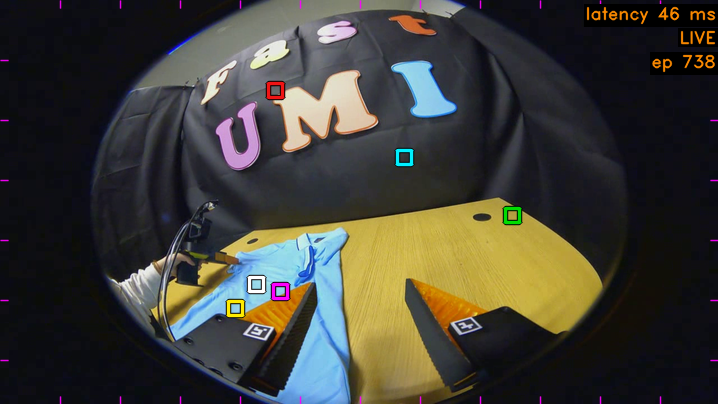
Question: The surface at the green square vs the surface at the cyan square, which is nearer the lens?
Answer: The surface at the green square.

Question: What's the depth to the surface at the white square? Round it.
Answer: Roughly 33 centimetres.

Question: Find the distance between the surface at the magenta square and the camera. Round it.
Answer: Roughly 30 centimetres.

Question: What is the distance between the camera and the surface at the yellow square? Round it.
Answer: Roughly 24 centimetres.

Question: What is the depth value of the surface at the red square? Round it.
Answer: Roughly 52 centimetres.

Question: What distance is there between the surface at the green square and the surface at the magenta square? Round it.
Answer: Roughly 62 centimetres.

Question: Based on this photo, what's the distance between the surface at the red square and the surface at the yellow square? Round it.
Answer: Roughly 82 centimetres.

